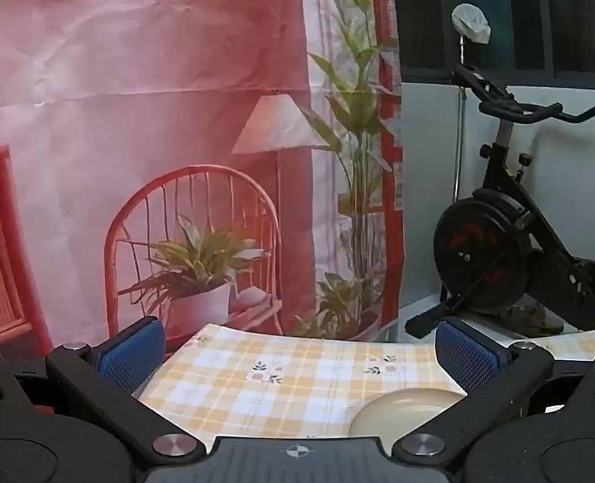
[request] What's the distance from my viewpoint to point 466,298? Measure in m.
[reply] Approximately 1.638 metres.
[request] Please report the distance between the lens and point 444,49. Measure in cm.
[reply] About 182.3 centimetres.
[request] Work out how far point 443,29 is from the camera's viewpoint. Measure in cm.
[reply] The camera is 179.4 centimetres from point 443,29.
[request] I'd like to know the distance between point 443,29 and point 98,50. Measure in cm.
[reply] About 175.6 centimetres.
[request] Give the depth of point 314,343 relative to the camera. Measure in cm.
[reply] I'd estimate 74.9 centimetres.
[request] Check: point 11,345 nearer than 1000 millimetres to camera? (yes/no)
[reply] Yes
